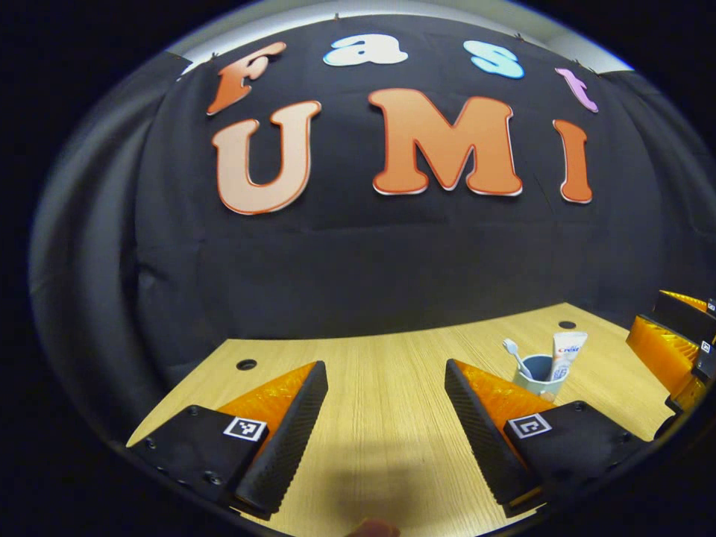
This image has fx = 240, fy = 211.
depth from camera for the surface at [388, 149]
1) 16 cm
2) 33 cm
3) 4 cm
4) 8 cm
=> 2
From the viewpoint of this shot, is the surface at [269, 297] under 90 cm away?
1) Yes
2) No
=> 1
Camera-to-surface at [438, 310] range?
1) 76 cm
2) 41 cm
=> 2
In the actual world, the surface at [240, 255] is how far from the surface at [412, 298]?
1) 18 cm
2) 33 cm
3) 10 cm
4) 5 cm
=> 2
If I'm looking through this camera, how far away is the surface at [470, 159]?
1) 33 cm
2) 17 cm
=> 1
From this vantage point, how far off is the surface at [240, 255]?
1) 23 cm
2) 41 cm
=> 2
Taking 90 cm as the threshold, is the surface at [412, 298] beyond it from the camera?
1) No
2) Yes
=> 1
How far off is the surface at [470, 159] from the surface at [388, 149]?
1) 24 cm
2) 14 cm
=> 2
